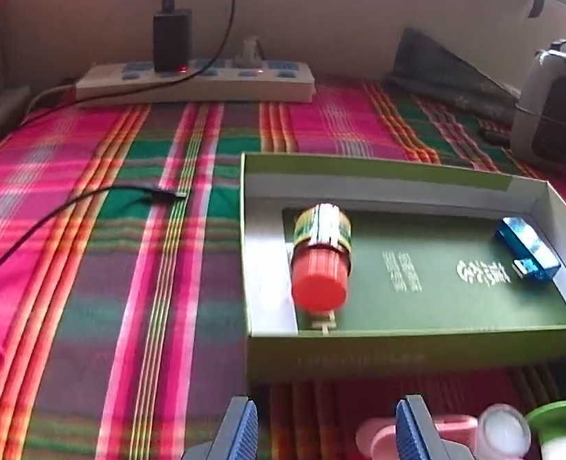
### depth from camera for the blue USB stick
Estimated at 0.256m.

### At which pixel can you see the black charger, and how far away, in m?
(172,40), 0.409m

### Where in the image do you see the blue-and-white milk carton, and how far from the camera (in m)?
I don't see any blue-and-white milk carton in this image.

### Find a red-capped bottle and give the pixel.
(321,259)

